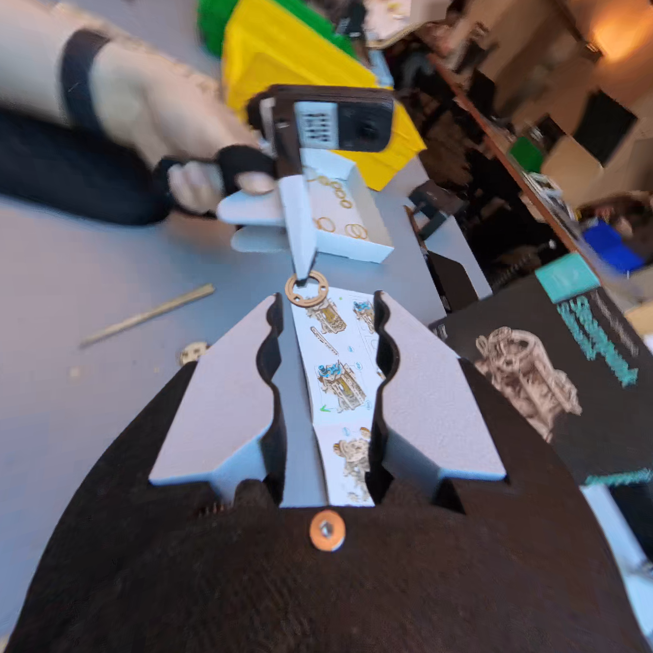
Please tell me the depth of point (89, 42) as seen from the camera. (Unit: centimetres) Answer in a sentence. -> Point (89, 42) has a depth from the camera of 19.4 cm.
dist point (88, 176) to point (601, 108) in centimetres? Answer in a sentence. -> The 3D distance between point (88, 176) and point (601, 108) comes to 215.7 cm.
Could you tell me how far apart point (50, 15) and point (340, 483) really are in centimetres? Answer in a sentence. -> A straight line from point (50, 15) to point (340, 483) would be 37.3 cm long.
Is point (619, 232) or point (50, 15) the nearer one? Answer in a sentence. -> In the comparison between point (619, 232) and point (50, 15), the closer to the camera is point (50, 15).
How far is point (294, 396) from me, looking through this camera in centimetres? Answer in a sentence. -> The camera depth at point (294, 396) is 26.0 cm.
